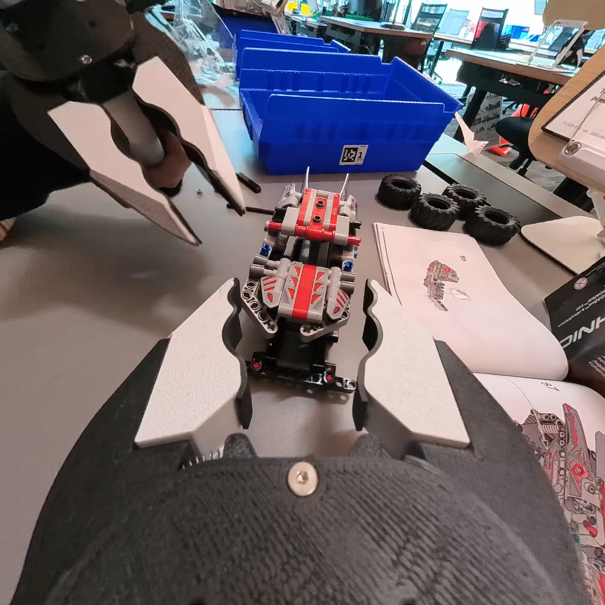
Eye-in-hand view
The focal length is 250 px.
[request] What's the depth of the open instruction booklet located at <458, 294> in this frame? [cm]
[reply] It's roughly 24.9 cm from the lens.
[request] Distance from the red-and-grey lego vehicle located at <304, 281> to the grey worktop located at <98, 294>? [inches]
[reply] Around 7.3 in, point to point.
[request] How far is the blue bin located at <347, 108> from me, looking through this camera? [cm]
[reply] It's 32.6 cm away.
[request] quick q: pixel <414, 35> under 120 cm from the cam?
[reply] no
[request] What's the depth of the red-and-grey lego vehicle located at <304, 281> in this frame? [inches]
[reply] I'd estimate 5.7 in.
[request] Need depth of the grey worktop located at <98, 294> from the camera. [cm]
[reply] Roughly 21.4 cm from the viewpoint.
